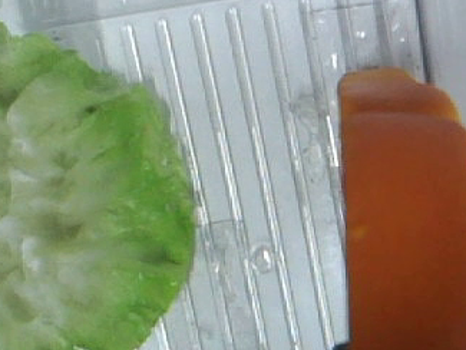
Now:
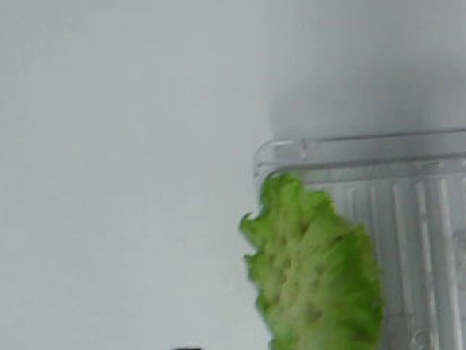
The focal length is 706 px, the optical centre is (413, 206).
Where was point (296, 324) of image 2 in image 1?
[16, 247]
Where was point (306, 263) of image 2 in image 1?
[26, 151]
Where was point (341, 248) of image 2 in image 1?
[108, 124]
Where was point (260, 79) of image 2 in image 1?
out of view
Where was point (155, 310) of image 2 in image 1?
out of view
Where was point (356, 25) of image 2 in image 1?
out of view
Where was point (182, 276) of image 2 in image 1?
out of view
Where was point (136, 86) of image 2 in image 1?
out of view
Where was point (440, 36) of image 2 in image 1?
out of view
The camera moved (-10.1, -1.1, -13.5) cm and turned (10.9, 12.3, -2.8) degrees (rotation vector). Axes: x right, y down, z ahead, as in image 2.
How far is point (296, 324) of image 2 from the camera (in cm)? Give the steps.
Match in image 1: (16, 247)
Lens distortion: too large to triangulate
Estimated depth ≈ 29.8 cm
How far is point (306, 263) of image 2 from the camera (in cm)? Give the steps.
Match in image 1: (26, 151)
Lens distortion: too large to triangulate
Estimated depth ≈ 30.6 cm
